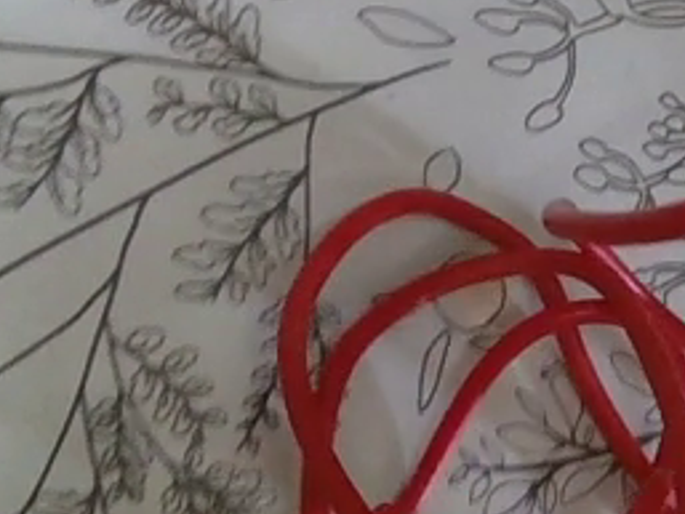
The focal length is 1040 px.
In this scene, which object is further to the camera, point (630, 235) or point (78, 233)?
point (630, 235)

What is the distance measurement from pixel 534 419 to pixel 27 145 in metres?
0.06

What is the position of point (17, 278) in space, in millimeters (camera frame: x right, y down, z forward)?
(-31, 2, 102)

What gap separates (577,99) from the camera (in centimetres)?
12.6

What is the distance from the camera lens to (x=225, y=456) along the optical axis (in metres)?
0.11

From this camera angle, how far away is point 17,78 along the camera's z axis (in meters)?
0.10

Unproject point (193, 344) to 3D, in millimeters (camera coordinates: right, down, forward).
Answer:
(-15, 9, 107)

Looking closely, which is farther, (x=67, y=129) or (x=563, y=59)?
(x=563, y=59)

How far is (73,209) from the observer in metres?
0.10

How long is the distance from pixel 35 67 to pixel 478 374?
2.21 inches

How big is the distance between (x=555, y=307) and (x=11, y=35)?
65 millimetres

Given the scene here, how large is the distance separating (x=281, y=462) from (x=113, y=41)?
0.152 feet

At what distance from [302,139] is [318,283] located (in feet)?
0.05

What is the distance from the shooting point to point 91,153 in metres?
0.11

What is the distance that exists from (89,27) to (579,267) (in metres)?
0.06

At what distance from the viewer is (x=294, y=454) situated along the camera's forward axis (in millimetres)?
108

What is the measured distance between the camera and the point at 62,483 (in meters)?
0.10

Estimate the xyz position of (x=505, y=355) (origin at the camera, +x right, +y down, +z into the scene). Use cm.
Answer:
(1.9, 1.1, 11.7)

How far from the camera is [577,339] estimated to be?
4.71 inches

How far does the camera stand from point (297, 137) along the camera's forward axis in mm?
113
